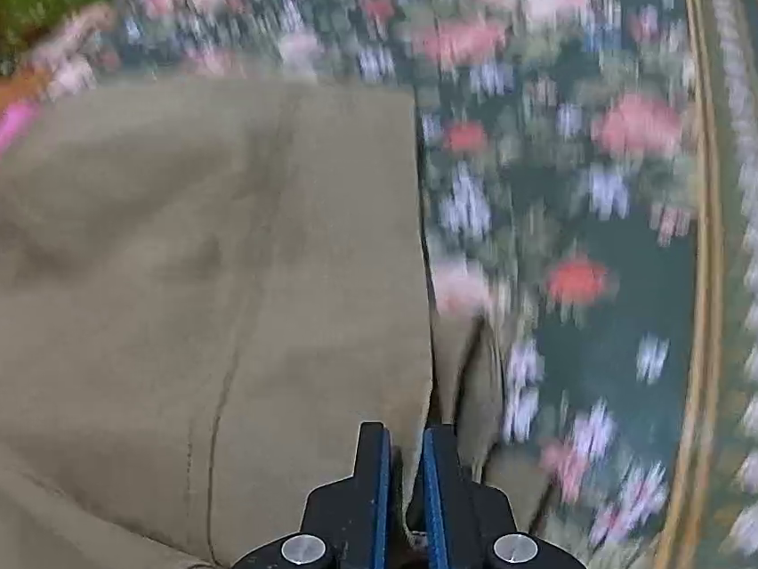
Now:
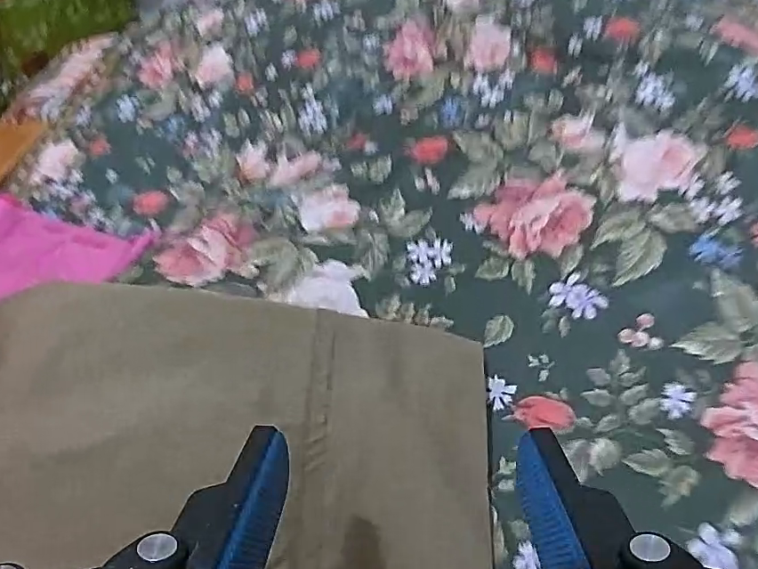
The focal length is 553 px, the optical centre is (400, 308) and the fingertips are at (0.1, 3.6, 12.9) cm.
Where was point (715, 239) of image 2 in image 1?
[601, 40]
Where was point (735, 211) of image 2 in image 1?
[618, 24]
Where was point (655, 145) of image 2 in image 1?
out of view
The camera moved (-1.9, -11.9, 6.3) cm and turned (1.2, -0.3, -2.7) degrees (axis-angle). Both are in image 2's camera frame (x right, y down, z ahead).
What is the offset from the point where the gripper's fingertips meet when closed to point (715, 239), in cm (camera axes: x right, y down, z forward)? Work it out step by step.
Match in image 1: (601, 40)
Lens distortion: too large to triangulate
Depth ≈ 23.3 cm
Right of the camera ≈ 15.2 cm
Down from the camera ≈ -3.3 cm
Offset = (right, down, depth) - fingertips = (15.2, -3.3, 23.3) - (0.1, 3.6, 12.9) = (15.1, -6.9, 10.4) cm
Would the fingertips close on that exact spot? no
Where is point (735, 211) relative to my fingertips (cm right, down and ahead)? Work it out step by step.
Match in image 1: (618, 24)
Lens distortion: too large to triangulate
Depth ≈ 23.5 cm
Right of the camera ≈ 16.7 cm
Down from the camera ≈ -4.8 cm
Offset = (right, down, depth) - fingertips = (16.7, -4.8, 23.5) - (0.1, 3.6, 12.9) = (16.6, -8.4, 10.6) cm
Would the fingertips close on that exact spot? no
